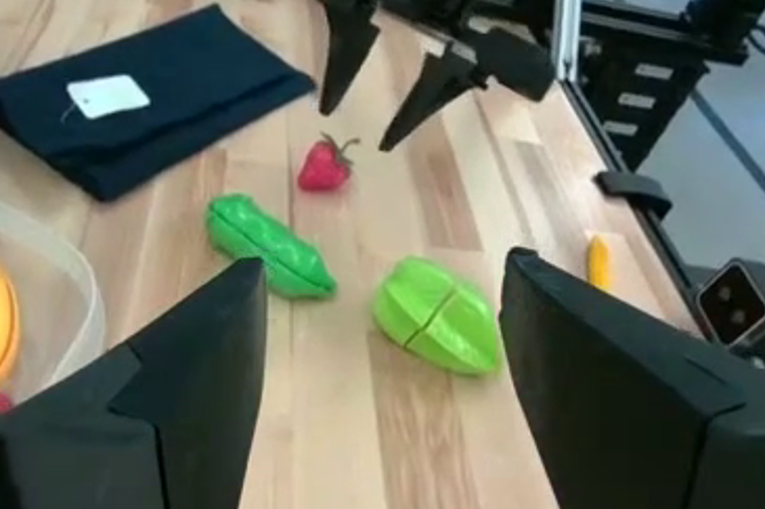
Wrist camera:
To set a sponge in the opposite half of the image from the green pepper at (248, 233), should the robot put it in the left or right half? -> right
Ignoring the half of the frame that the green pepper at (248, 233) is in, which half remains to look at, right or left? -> right
